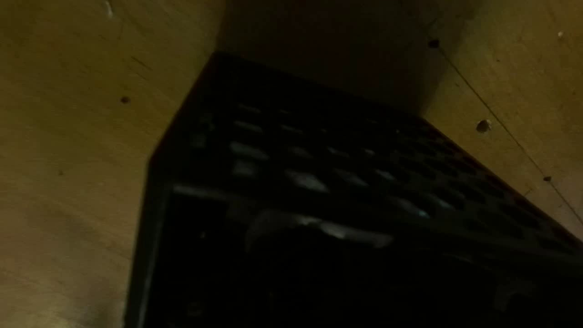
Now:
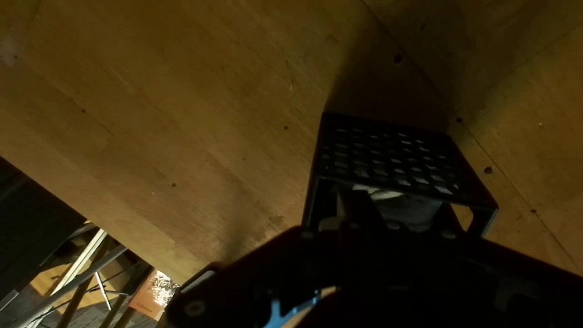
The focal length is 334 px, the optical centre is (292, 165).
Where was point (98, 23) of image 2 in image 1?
out of view
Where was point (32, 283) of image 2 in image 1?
out of view
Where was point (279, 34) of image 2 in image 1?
out of view
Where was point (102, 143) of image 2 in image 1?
out of view
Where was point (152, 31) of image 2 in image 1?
out of view
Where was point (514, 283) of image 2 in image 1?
on the gripper
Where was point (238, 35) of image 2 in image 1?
out of view
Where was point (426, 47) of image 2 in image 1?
out of view
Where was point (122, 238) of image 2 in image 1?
out of view
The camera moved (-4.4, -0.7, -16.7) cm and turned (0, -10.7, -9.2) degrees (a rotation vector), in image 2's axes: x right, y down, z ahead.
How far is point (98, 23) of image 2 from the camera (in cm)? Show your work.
In image 1: out of view, so can't triangulate
Depth by eye ≈ 34.3 cm
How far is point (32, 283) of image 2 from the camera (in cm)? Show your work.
In image 1: out of view, so can't triangulate
Depth by eye ≈ 174.9 cm
